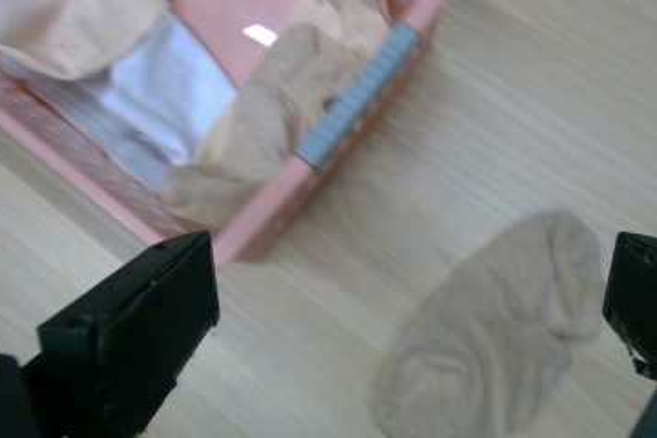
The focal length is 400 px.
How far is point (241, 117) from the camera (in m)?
0.24
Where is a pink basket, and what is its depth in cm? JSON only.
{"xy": [20, 114], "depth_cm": 19.1}
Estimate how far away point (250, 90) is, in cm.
25.2
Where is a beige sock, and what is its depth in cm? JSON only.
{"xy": [482, 353], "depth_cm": 22.8}
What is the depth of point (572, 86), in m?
0.26
